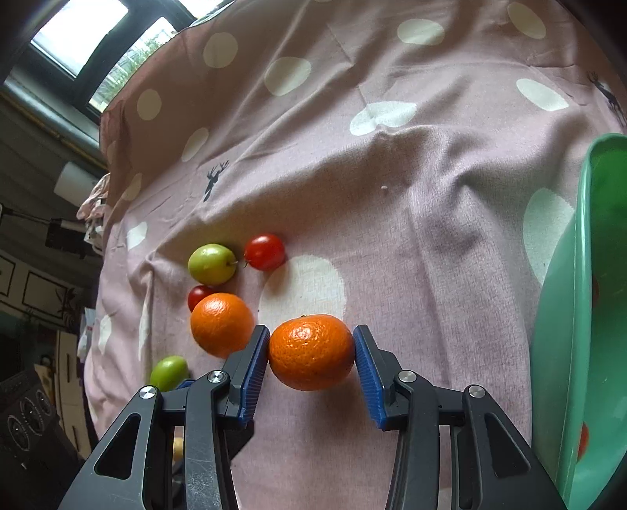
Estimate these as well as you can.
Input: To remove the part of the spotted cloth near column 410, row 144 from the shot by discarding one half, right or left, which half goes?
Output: right
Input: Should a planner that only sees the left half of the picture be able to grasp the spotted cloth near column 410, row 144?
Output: no
